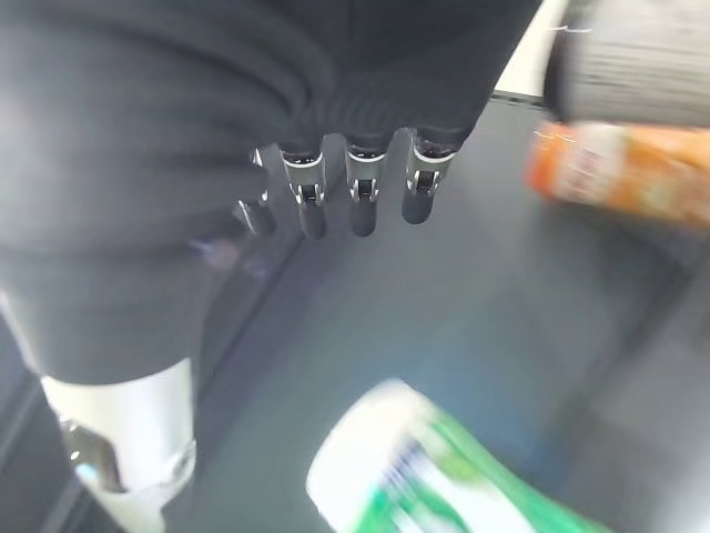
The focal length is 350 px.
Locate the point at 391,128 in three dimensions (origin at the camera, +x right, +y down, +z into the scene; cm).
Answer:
(1.1, -3.1, 6.9)

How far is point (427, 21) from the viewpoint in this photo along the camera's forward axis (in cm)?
4.8

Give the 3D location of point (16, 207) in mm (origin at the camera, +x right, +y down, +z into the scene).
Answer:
(-33, -8, 36)

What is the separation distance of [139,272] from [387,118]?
5.0 centimetres

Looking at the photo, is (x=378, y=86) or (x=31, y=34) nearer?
(x=31, y=34)

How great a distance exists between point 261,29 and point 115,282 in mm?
33

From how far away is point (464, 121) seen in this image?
0.07m

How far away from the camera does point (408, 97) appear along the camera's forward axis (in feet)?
0.20

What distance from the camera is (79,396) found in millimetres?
48

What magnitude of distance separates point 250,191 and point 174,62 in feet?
0.07

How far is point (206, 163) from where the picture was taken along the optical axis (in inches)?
1.72

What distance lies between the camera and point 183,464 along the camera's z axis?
0.06m

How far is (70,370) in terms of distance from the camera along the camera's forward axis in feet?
0.15

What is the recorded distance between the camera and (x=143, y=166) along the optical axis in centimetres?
3.8

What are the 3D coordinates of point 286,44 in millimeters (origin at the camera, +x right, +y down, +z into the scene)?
(-6, -28, 41)

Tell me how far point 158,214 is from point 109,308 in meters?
0.01

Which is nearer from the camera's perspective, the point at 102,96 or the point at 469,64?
the point at 102,96

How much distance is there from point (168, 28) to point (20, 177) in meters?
0.02

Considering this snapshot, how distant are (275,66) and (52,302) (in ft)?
0.13

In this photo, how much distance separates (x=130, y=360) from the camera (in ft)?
0.16

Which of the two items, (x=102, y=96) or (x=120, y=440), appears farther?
(x=120, y=440)
